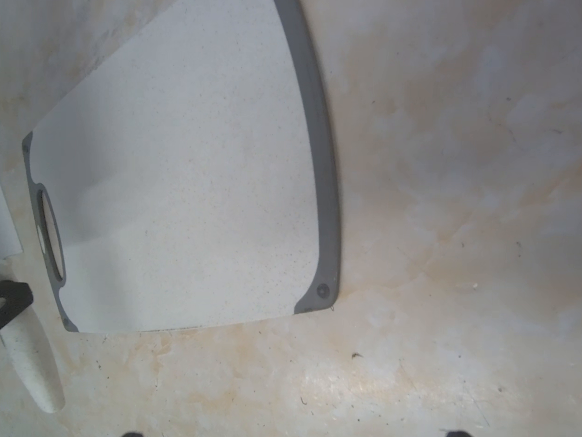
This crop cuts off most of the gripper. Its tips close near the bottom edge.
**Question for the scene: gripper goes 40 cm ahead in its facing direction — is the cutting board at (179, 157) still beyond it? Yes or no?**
No

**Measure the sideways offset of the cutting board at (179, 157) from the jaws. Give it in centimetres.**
My estimate is 8.5 cm to the left.

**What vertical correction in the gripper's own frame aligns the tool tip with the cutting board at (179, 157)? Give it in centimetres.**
You'd move 4.4 cm up.

